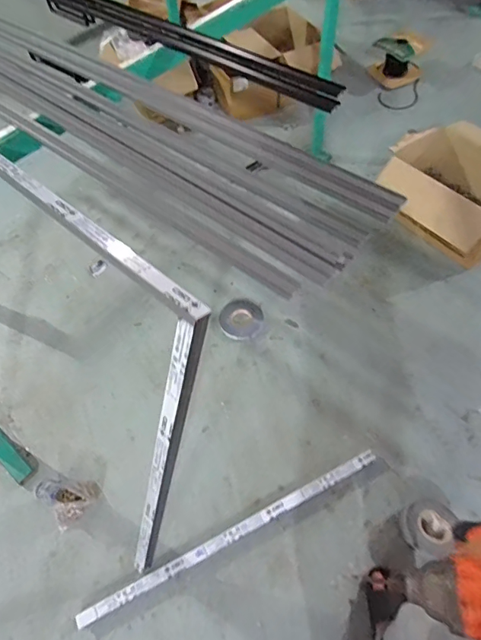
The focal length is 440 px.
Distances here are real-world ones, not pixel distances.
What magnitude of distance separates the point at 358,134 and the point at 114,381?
1573mm

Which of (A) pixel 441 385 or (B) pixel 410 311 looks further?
(B) pixel 410 311

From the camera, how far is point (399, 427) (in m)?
1.443

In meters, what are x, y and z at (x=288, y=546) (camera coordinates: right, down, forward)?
(0.136, 0.651, 1.270)

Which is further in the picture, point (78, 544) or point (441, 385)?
point (441, 385)

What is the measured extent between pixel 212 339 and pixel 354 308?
558 mm

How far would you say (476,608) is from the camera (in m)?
0.366

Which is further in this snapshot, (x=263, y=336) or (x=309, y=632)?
(x=263, y=336)

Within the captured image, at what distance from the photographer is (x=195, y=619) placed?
119.3cm

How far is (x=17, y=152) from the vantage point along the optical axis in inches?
39.52

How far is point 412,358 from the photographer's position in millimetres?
1563

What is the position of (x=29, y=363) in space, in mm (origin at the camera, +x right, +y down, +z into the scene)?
(-791, 164, 1660)

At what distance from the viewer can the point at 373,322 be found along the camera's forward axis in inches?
65.62

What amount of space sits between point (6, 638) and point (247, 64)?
63.56 inches

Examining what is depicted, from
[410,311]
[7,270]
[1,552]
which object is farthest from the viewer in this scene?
[7,270]

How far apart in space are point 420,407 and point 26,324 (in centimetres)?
149.4

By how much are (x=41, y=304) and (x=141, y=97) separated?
104.9cm

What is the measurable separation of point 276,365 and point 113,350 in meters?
0.615

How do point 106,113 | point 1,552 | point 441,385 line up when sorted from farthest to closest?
1. point 441,385
2. point 1,552
3. point 106,113

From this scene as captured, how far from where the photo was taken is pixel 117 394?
1.567m

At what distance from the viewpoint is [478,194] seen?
1.862 metres

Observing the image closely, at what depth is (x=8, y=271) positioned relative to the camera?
1870 millimetres

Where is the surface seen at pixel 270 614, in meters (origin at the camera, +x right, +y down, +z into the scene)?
(0.081, 0.794, 1.194)
